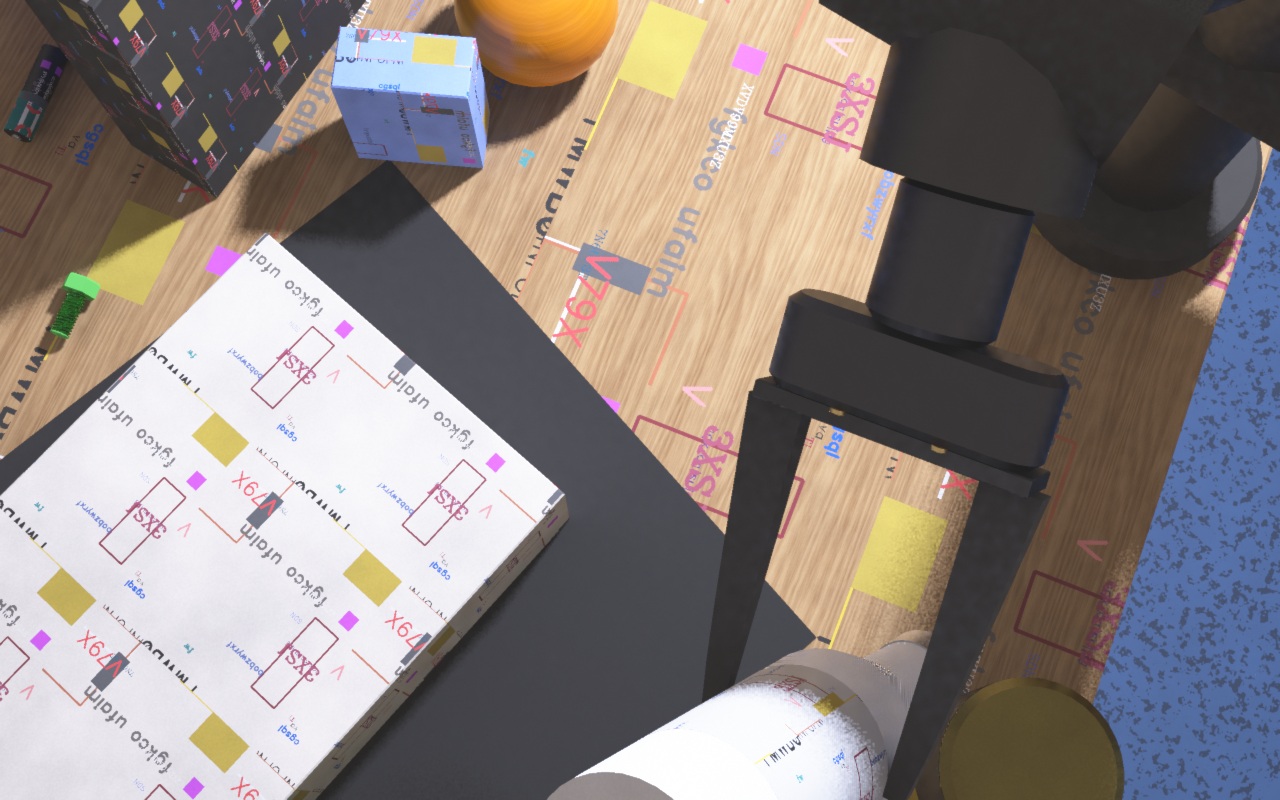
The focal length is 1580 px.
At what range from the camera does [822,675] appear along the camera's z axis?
1.654 feet

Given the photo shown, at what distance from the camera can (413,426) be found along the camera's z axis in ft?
2.327

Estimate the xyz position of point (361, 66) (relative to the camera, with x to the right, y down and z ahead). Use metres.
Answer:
(-0.129, -0.155, 0.732)

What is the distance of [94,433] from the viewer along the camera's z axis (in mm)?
707

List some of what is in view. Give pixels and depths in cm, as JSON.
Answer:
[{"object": "box", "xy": [412, 96], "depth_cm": 73.2}, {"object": "battery", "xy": [36, 93], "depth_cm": 80.2}]

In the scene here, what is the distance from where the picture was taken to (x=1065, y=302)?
0.792 meters

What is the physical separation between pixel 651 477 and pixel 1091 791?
0.253m

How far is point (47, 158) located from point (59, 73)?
0.045 metres

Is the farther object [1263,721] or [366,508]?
[1263,721]

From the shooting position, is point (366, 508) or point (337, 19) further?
point (337, 19)

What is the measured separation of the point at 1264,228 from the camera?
1451 mm

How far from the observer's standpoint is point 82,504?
0.699m

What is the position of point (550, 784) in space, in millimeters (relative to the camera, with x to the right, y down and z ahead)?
(-41, 178, 729)

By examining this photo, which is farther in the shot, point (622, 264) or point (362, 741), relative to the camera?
point (622, 264)

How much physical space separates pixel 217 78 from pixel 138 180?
100 mm

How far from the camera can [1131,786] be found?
1.322 meters

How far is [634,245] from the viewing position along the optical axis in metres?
0.798

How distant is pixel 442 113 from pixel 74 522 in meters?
0.251
